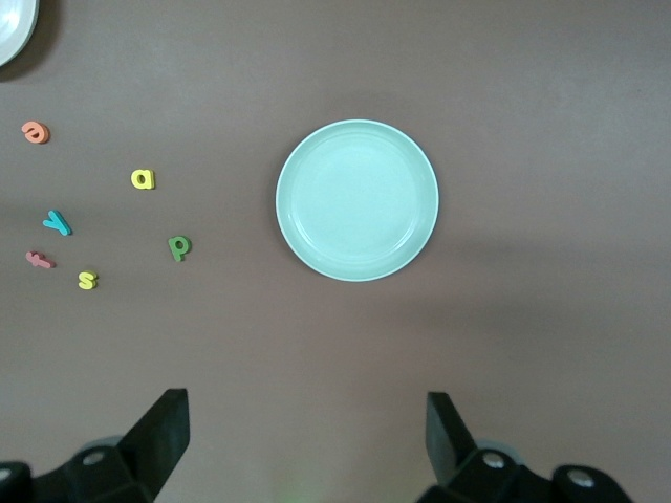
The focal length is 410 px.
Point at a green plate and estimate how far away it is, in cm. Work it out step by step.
Position in the image: (356, 199)
Opposite edges: (276, 200), (438, 200)
Size in pixels = 438 - 276 = 162 px
Physical size ≈ 19.9 cm
Depth = focal length · physical size / size in pixels = 410 · 19.9 / 162 = 50.4 cm
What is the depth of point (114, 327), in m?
0.571
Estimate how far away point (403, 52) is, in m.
0.475
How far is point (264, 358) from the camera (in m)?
0.581
